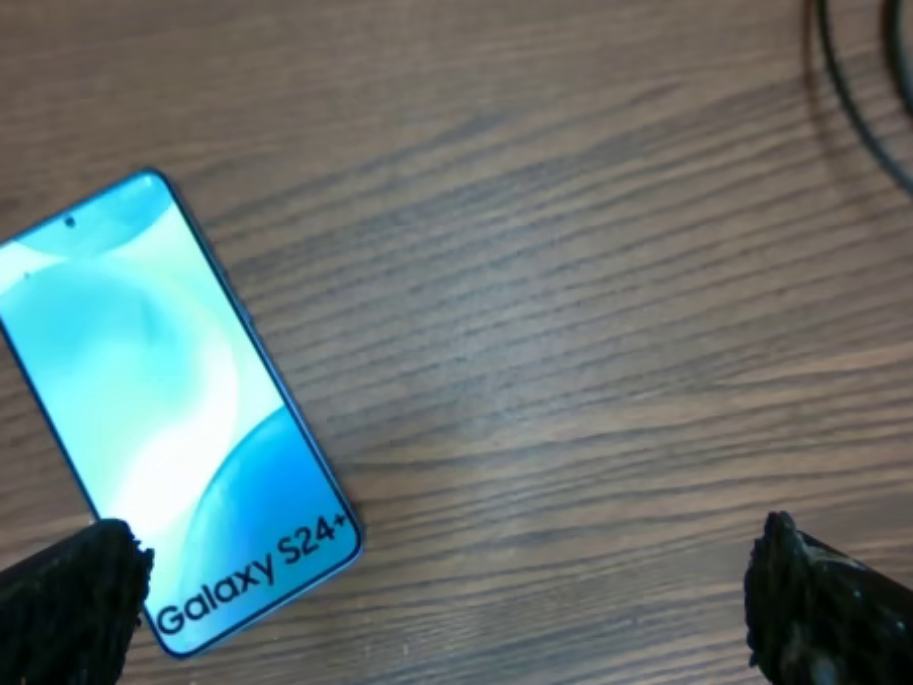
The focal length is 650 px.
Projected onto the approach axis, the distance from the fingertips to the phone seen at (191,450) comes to 10.8cm.
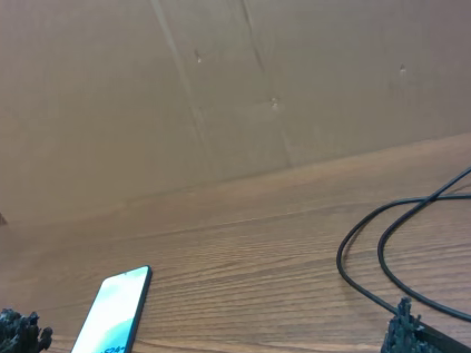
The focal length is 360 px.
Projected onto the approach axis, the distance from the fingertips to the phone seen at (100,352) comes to 20.7cm.
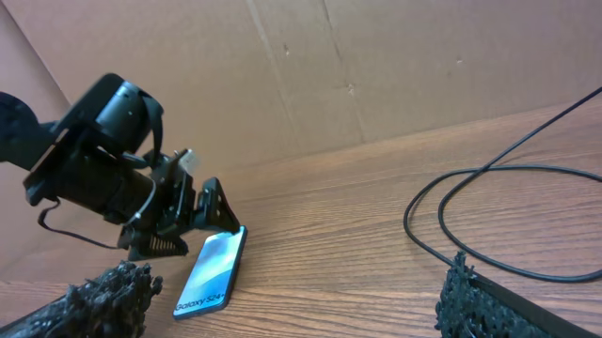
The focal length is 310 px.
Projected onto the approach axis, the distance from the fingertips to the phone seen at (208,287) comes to 22.4cm.
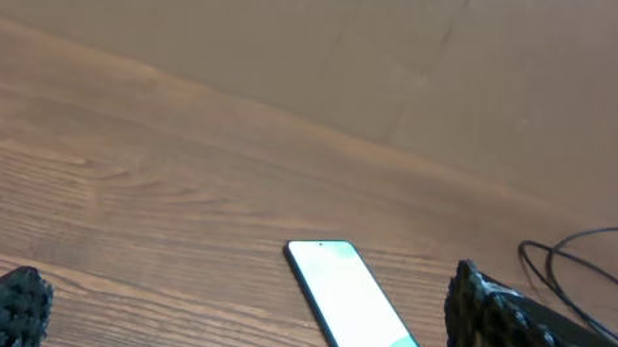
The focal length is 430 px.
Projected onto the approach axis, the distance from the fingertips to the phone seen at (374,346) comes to 14.4cm.
